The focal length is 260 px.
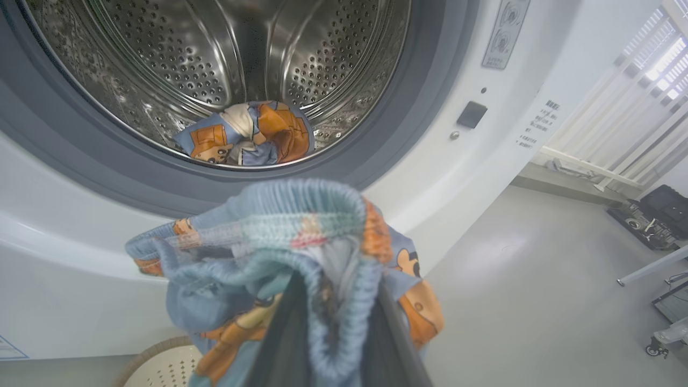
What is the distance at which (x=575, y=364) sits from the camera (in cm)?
71.9

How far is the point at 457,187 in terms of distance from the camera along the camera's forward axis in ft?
0.917

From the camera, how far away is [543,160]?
155.6 cm

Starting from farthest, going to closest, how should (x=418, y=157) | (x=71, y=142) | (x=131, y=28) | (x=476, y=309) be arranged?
1. (x=476, y=309)
2. (x=131, y=28)
3. (x=418, y=157)
4. (x=71, y=142)

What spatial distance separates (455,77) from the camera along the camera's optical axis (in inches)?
8.25

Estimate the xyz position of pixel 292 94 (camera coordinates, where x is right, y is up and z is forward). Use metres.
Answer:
(-0.103, 0.225, 0.529)

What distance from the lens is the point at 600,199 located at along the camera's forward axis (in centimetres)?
168.4

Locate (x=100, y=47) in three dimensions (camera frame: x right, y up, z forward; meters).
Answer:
(-0.382, 0.251, 0.391)

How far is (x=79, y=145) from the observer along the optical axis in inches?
7.29

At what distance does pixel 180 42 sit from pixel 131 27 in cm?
7.1

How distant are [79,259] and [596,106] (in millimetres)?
2017

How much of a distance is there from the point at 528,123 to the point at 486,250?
0.851 metres

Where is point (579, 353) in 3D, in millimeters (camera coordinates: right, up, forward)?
(712, -445, 756)

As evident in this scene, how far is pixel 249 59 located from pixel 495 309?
88.6cm

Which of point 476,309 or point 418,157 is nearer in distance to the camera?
point 418,157

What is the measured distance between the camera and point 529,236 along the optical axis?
3.852 feet

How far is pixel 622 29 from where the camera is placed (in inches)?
7.29

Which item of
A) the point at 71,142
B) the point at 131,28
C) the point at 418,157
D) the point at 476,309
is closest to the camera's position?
the point at 71,142

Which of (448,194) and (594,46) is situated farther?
(448,194)

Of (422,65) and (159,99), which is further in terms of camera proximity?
(159,99)

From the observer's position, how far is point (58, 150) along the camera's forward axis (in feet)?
0.584

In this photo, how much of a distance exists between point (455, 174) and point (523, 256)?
3.292 feet

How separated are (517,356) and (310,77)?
0.837 metres
